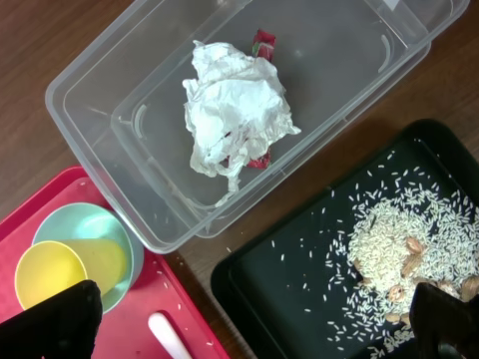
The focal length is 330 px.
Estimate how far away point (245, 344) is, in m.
0.351
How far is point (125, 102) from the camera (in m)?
0.369
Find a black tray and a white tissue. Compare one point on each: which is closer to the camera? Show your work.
Black tray: pixel (261, 295), depth ≈ 35.0 cm
White tissue: pixel (237, 106), depth ≈ 31.2 cm
Compare the depths: 31.2 < 35.0
Closer: white tissue
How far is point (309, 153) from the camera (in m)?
0.344
